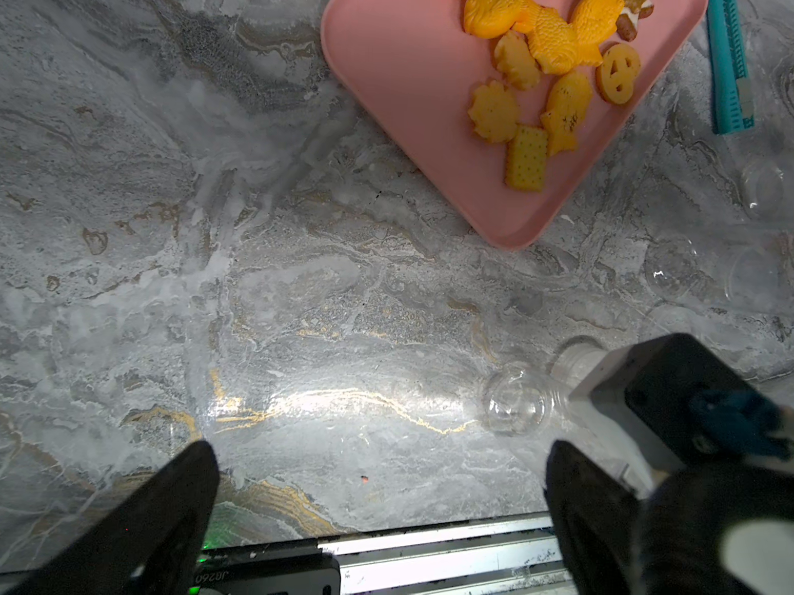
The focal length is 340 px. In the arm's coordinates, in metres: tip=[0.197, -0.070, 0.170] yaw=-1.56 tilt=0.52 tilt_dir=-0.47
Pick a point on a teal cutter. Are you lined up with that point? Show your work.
Teal cutter: pixel (731, 83)
Going straight down, the gripper lands at: (326, 342)
Error right in the image ≈ 0.371 m
Error up in the image ≈ 0.211 m
Image right, in the arm's axes = (cos(yaw), sin(yaw)) = (cos(-1.56), sin(-1.56)) = (0.011, -1.000)
Image up, in the arm's axes = (-sin(yaw), cos(yaw)) = (1.000, 0.011)
Move = error right × image right + error up × image up = 0.371 × (0.011, -1.000) + 0.211 × (1.000, 0.011) = (0.215, -0.369) m
Target = tip + move = (0.197, -0.070) + (0.215, -0.369) = (0.412, -0.439) m
Length of the move = √(0.215² + (-0.369)²) = 0.427 m
Lined up (within 0.02 m)? 0.427 ≥ 0.02, so no
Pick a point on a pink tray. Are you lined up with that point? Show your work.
Pink tray: pixel (402, 55)
Going straight down, the gripper lands at: (326, 342)
Error right in the image ≈ 0.056 m
Error up in the image ≈ 0.197 m
Image right, in the arm's axes = (cos(yaw), sin(yaw)) = (cos(-1.56), sin(-1.56)) = (0.011, -1.000)
Image up, in the arm's axes = (-sin(yaw), cos(yaw)) = (1.000, 0.011)
Move = error right × image right + error up × image up = 0.056 × (0.011, -1.000) + 0.197 × (1.000, 0.011) = (0.198, -0.054) m
Target = tip + move = (0.197, -0.070) + (0.198, -0.054) = (0.395, -0.124) m
Length of the move = √(0.198² + (-0.054)²) = 0.205 m
Lined up (within 0.02 m)? 0.205 ≥ 0.02, so no
